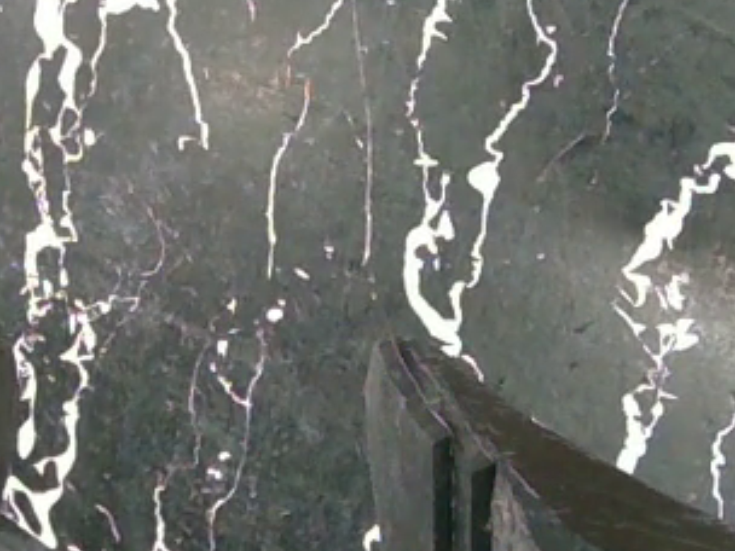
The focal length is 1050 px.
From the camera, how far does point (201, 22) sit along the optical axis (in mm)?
272

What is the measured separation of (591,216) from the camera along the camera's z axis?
0.234m

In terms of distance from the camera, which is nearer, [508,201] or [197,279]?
[508,201]

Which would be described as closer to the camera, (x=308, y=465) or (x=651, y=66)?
(x=651, y=66)

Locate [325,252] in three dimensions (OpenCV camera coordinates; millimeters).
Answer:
(-12, -6, 269)

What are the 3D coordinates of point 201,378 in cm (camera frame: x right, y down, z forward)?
(-4.8, 2.9, 30.0)

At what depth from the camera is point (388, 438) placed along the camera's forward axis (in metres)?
0.130

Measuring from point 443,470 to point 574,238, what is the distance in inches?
5.76

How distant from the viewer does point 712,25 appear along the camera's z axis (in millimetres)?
213

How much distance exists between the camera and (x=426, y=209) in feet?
0.828

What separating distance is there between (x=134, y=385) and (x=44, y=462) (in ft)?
0.181

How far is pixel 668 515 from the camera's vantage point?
0.085 metres

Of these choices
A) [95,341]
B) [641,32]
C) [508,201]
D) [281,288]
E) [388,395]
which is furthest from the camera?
[95,341]

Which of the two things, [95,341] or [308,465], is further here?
[95,341]

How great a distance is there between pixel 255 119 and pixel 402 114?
0.043m

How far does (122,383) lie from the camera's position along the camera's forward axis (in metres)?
0.316

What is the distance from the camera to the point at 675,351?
0.232 meters

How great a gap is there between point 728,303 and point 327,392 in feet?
0.340

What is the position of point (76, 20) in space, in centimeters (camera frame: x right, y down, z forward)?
(-8.4, -7.4, 29.3)

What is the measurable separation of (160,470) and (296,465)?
51 mm

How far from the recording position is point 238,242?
11.11 inches

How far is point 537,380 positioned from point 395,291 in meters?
0.040

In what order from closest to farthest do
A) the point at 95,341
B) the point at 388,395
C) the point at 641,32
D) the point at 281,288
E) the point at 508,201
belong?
the point at 388,395 < the point at 641,32 < the point at 508,201 < the point at 281,288 < the point at 95,341
